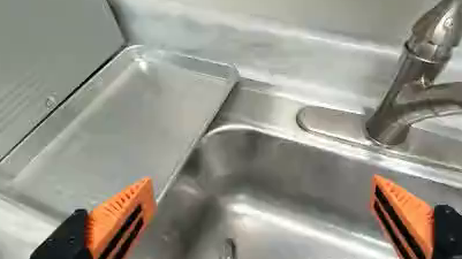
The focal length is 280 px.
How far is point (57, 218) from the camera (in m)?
0.34
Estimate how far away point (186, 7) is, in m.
0.48
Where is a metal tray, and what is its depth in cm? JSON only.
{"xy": [130, 126], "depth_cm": 43.2}
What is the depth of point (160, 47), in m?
0.54
